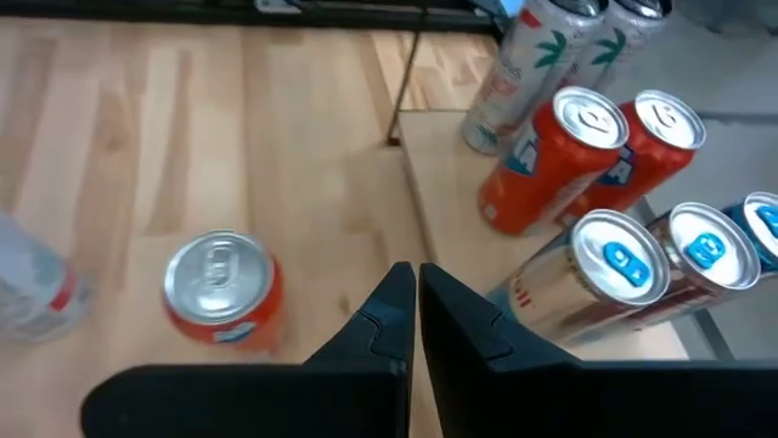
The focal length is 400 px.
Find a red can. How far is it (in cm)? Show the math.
Pixel: (224, 290)
Edge pixels: (165, 279), (284, 297)
Size in the image = sqrt((284 - 165)^2 + (297 - 279)^2) = 120 px
True size: about 6.2 cm
Distance = focal length * true size / size in the image = 400 * 6.2 / 120 = 20.7 cm
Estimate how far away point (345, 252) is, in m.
0.363
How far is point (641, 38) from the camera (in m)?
0.293
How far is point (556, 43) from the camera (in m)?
0.281
